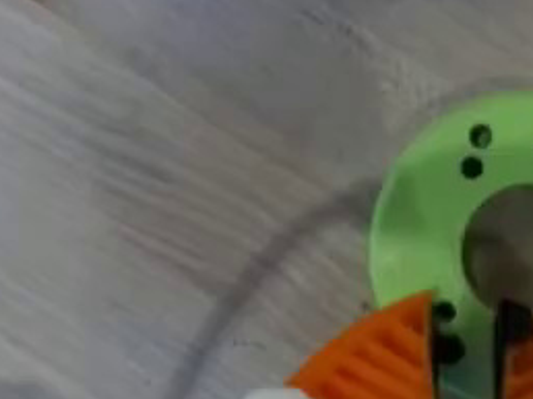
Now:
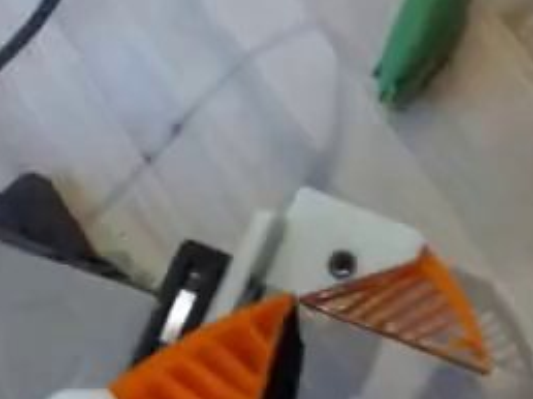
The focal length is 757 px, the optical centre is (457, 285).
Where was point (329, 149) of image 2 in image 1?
out of view
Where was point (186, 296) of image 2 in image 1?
out of view
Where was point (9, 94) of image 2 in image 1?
out of view
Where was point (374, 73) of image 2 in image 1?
out of view
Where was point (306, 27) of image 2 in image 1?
out of view
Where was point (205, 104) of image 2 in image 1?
out of view
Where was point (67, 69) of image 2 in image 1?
out of view
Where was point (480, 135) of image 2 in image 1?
out of view
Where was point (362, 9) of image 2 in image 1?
out of view
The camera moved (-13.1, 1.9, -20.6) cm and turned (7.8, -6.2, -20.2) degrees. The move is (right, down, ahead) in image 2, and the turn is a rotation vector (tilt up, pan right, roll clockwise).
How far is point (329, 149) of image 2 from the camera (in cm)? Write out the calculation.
Match in image 1: out of view, so can't triangulate
Depth by eye ≈ 46.8 cm
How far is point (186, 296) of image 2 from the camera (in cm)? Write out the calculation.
Match in image 1: out of view, so can't triangulate
Depth by eye ≈ 26.3 cm
